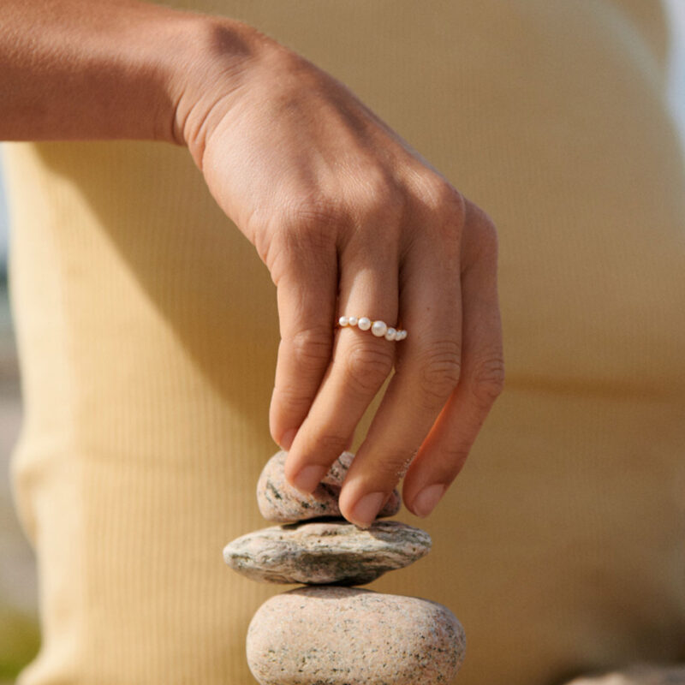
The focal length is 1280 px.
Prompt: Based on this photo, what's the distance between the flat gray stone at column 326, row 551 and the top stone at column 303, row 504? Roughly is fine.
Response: ~20 mm

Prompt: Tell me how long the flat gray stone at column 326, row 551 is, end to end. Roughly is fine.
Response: ~64 mm

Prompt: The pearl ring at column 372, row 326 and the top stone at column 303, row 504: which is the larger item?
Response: the top stone

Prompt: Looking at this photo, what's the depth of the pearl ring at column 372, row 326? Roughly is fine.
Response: ~359 mm

